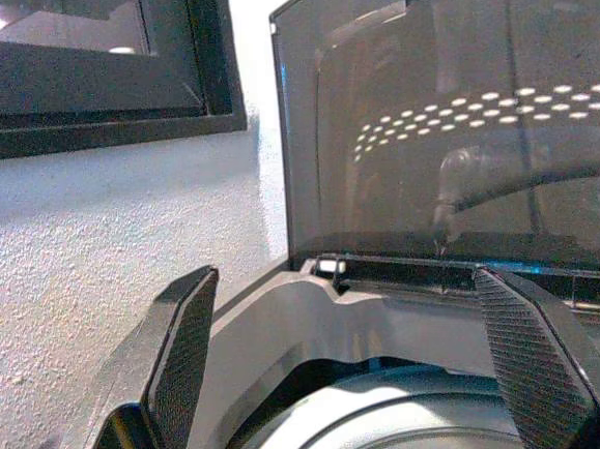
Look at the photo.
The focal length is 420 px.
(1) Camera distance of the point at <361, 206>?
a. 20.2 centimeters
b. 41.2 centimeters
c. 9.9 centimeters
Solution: b
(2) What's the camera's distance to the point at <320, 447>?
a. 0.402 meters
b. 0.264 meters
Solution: a
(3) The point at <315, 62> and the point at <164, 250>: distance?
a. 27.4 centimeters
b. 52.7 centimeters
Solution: a
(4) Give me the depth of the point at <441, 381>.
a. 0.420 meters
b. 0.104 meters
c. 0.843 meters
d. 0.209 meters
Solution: a
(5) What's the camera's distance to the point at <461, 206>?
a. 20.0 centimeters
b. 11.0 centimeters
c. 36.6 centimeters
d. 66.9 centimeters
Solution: c
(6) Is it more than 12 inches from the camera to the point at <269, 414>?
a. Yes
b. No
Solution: a
